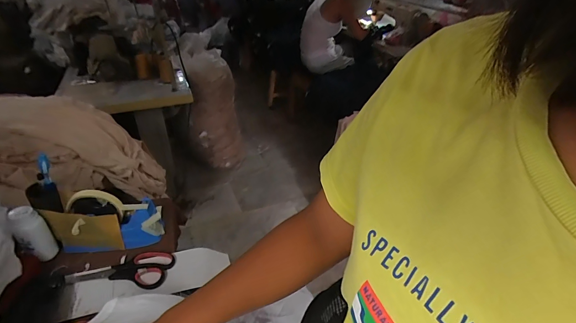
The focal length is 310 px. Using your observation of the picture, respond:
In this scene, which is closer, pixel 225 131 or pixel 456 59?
pixel 456 59

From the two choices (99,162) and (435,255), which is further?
(99,162)

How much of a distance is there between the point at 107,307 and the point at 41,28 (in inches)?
64.57

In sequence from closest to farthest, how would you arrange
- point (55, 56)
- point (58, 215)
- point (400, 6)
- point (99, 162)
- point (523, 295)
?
point (523, 295)
point (58, 215)
point (99, 162)
point (55, 56)
point (400, 6)

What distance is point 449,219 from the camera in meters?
0.183

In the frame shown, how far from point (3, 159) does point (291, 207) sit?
1.361 metres

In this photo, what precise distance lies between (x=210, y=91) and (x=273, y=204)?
71.2cm

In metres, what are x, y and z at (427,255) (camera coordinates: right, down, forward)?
(0.084, 0.057, 0.188)

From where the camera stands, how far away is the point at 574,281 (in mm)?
127

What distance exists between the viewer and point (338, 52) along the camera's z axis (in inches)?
84.01

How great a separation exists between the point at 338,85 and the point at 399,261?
72.78 inches

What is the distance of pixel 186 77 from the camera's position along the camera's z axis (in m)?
1.451

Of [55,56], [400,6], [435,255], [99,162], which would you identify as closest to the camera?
[435,255]

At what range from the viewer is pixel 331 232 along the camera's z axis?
0.377 m

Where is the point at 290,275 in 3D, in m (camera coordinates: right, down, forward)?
(0.003, 0.136, 0.373)

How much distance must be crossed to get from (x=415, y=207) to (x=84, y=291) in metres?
0.520

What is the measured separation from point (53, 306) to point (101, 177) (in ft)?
1.026

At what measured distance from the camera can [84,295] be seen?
1.588ft

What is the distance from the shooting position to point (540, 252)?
0.137m

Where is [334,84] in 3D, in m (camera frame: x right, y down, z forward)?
(0.289, -0.479, 1.952)

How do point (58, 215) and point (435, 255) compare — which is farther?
point (58, 215)

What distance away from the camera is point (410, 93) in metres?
0.230

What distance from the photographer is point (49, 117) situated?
67.2 centimetres
